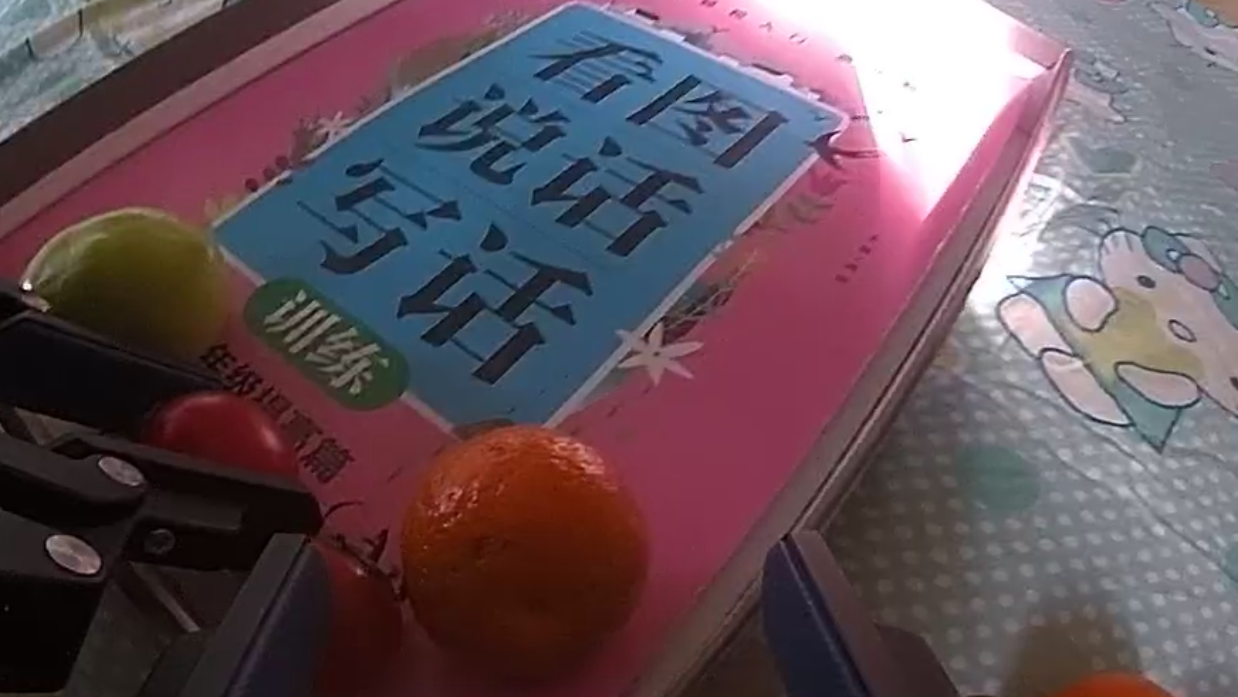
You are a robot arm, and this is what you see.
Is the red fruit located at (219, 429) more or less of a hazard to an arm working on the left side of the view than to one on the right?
More.
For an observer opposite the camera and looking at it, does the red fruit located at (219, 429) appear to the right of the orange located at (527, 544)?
Yes.
